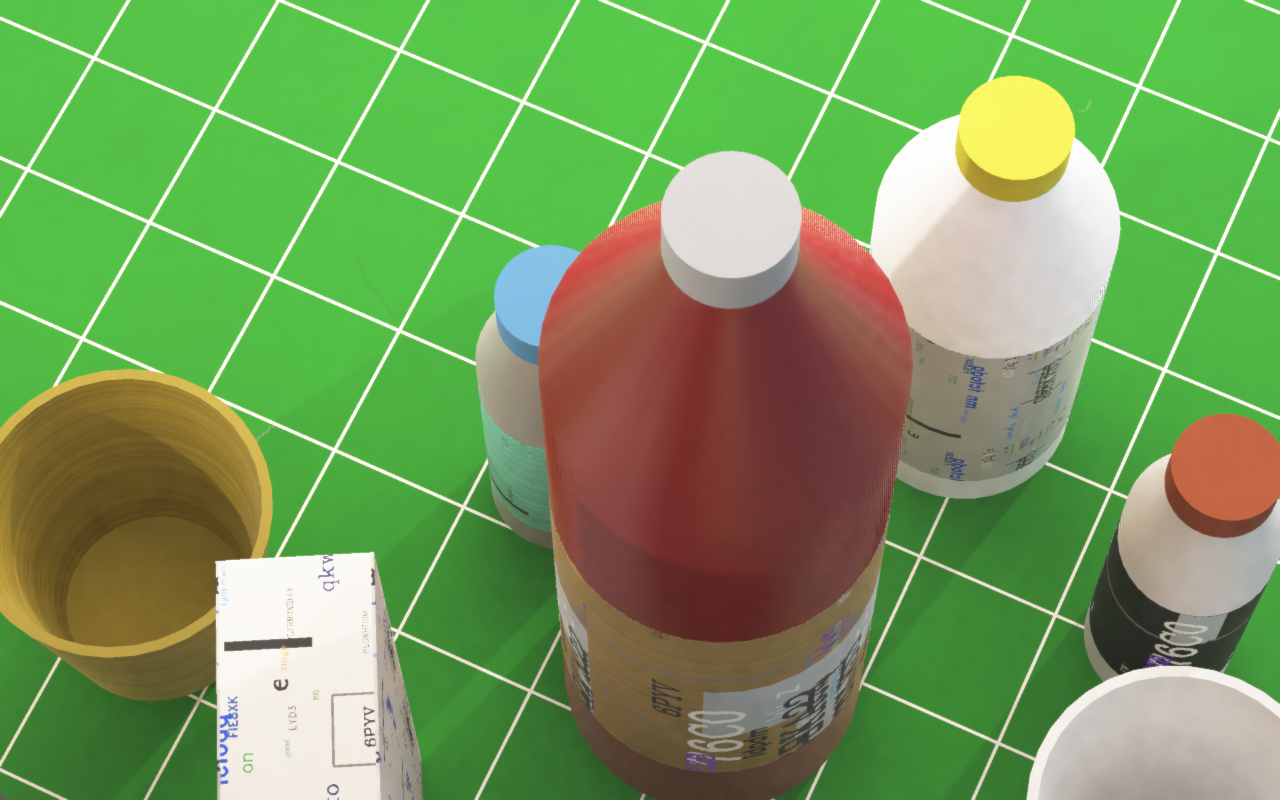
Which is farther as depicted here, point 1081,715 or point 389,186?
point 389,186

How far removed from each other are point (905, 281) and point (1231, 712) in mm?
148

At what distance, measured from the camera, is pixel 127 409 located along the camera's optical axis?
0.98m

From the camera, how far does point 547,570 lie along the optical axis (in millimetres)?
1027

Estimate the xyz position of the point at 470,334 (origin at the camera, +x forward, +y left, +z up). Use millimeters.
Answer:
(1057, 52, 20)

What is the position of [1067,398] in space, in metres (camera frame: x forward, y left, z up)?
(0.996, -0.125, 0.000)

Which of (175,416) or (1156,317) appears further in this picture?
(1156,317)

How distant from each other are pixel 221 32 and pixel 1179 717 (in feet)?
1.26

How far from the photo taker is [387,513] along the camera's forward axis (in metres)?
1.03

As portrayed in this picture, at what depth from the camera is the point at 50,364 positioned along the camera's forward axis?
3.457ft

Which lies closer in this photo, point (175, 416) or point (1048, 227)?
point (1048, 227)

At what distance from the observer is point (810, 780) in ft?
3.28

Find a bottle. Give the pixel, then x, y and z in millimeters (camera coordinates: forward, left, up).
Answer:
(720, 480), at (772, -18, -18)

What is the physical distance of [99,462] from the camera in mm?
997

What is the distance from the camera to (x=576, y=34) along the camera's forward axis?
1097mm

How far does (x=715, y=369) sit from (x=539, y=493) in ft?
0.79

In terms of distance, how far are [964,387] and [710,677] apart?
12.9 cm

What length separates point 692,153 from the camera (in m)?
1.08
